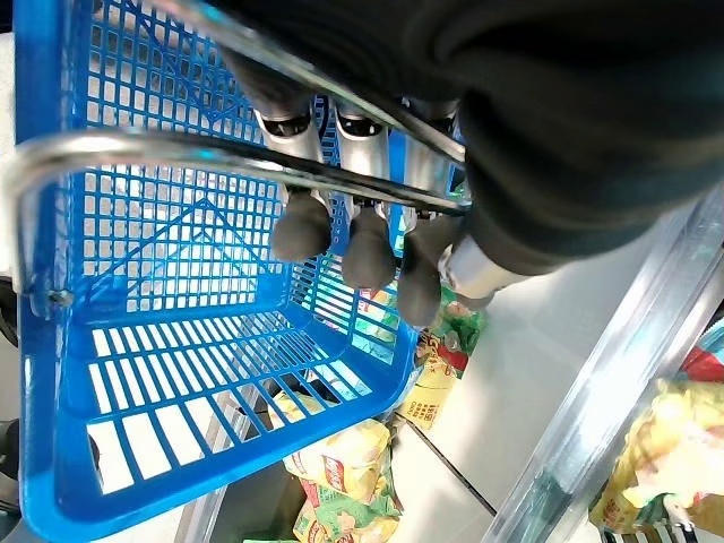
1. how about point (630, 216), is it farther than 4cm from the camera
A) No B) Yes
B) Yes
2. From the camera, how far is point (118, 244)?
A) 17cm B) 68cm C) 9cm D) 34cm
D) 34cm
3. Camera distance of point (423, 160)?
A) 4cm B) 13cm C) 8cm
B) 13cm
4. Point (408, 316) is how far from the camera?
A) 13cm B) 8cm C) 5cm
A) 13cm
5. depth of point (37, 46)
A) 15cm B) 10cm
A) 15cm
